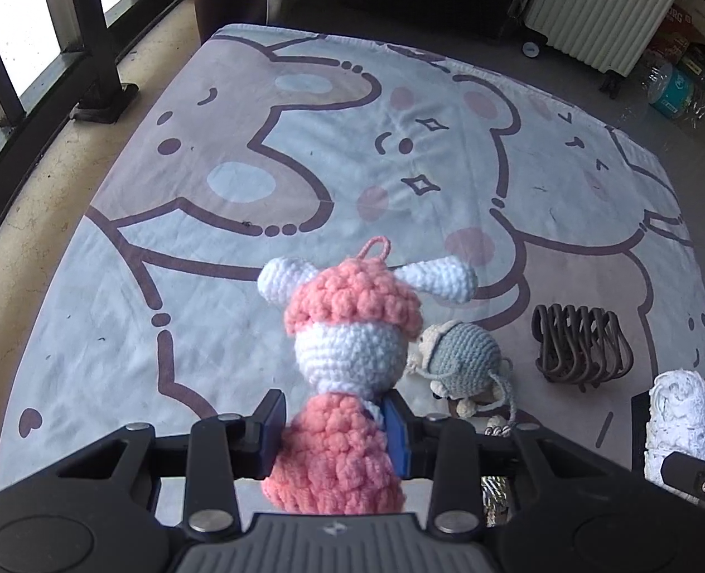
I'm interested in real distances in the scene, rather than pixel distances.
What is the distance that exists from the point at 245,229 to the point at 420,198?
0.15 meters

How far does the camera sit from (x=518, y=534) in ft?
0.18

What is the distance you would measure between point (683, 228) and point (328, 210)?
468 mm

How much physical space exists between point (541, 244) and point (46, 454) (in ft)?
1.37

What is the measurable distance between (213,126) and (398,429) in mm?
323

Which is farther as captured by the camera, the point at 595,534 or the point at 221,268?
the point at 221,268

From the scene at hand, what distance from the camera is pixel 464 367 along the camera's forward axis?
0.813 feet

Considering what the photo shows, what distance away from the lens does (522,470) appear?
78 millimetres

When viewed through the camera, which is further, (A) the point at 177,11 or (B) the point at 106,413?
(A) the point at 177,11

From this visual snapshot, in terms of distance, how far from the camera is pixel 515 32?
2.515 feet

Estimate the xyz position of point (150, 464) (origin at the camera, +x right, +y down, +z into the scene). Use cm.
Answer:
(-4.4, 3.8, 7.9)

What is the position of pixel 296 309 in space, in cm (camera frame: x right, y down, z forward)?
(-1.9, 0.8, 14.5)

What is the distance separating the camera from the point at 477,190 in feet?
1.22

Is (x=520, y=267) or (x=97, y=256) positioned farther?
(x=520, y=267)

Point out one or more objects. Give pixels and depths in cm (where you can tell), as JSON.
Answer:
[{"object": "window railing", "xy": [0, 63]}, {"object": "cartoon blanket", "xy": [168, 231], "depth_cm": 28.0}]

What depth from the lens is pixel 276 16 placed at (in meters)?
0.44

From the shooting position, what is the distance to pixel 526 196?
38.4 cm

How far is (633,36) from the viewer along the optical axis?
65.7 centimetres
